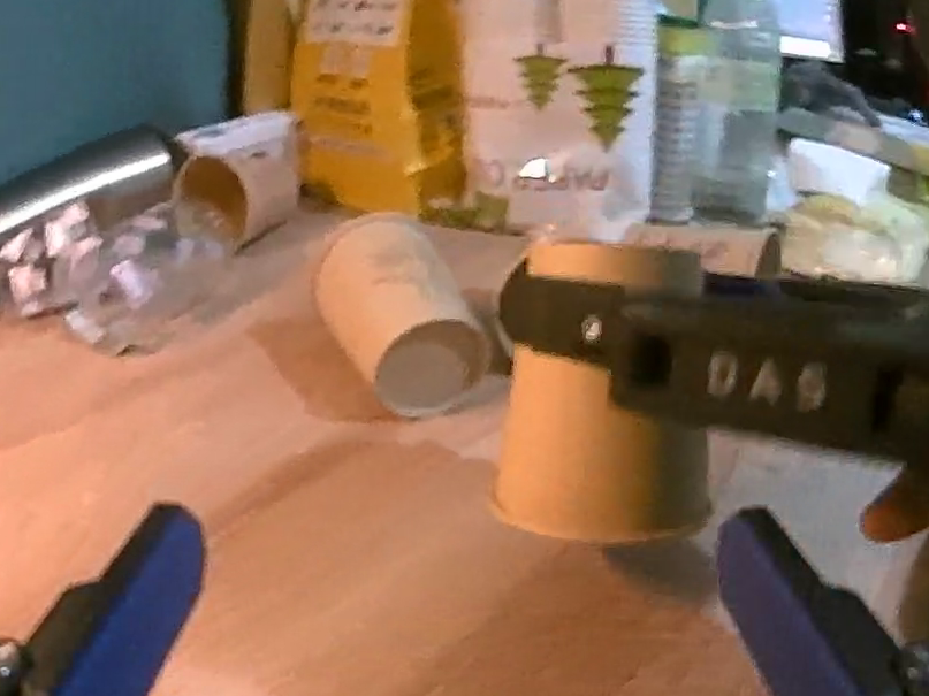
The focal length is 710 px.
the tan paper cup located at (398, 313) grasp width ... 6 centimetres
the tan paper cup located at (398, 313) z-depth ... 29 centimetres
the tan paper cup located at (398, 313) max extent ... 10 centimetres
